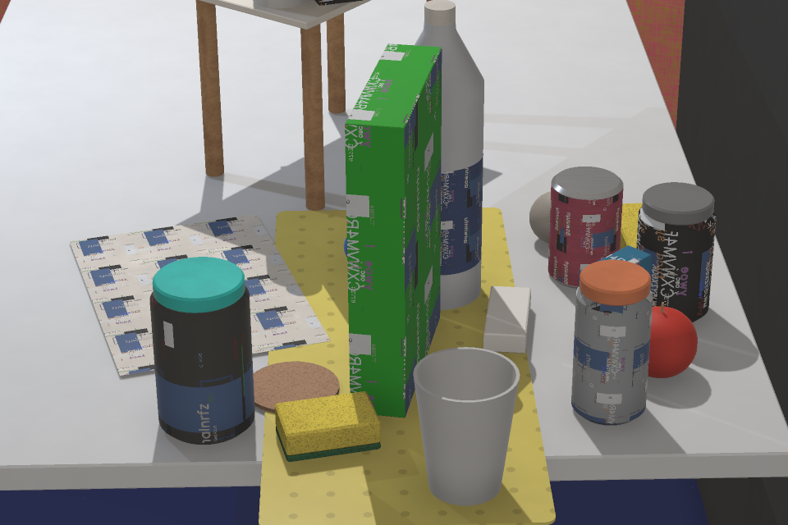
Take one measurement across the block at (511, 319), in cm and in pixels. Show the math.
Actual size ~ 4.0 cm
Edges: (487, 317), (528, 321)
Size in pixels = sqrt((528 - 487)**2 + (321 - 317)**2) = 41 px
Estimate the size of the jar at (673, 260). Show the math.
Actual size ~ 12.4 cm
Edges: (670, 307), (679, 182)
Size in pixels = sqrt((679 - 670)**2 + (307 - 182)**2) = 125 px
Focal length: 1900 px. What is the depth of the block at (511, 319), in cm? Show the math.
Distance from the camera = focal length * actual size / size in pixels = 1900 * 4.0 / 41 = 185.4 cm
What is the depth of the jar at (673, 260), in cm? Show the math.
Distance from the camera = focal length * actual size / size in pixels = 1900 * 12.4 / 125 = 188.5 cm
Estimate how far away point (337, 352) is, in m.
1.86
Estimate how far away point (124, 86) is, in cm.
246.5
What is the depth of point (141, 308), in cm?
193.5
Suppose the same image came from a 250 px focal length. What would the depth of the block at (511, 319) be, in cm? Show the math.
Distance from the camera = focal length * actual size / size in pixels = 250 * 4.0 / 41 = 24.4 cm
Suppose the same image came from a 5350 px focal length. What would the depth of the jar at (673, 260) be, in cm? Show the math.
Distance from the camera = focal length * actual size / size in pixels = 5350 * 12.4 / 125 = 530.7 cm
